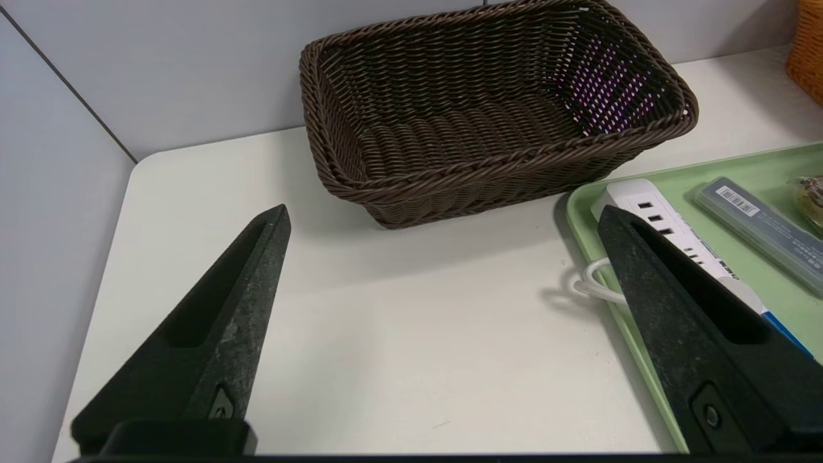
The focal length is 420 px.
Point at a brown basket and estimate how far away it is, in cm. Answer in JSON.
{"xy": [481, 107], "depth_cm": 45.8}
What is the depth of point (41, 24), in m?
0.344
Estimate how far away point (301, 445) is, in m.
0.290
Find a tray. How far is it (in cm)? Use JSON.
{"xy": [761, 171], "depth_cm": 39.0}
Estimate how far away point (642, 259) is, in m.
0.098
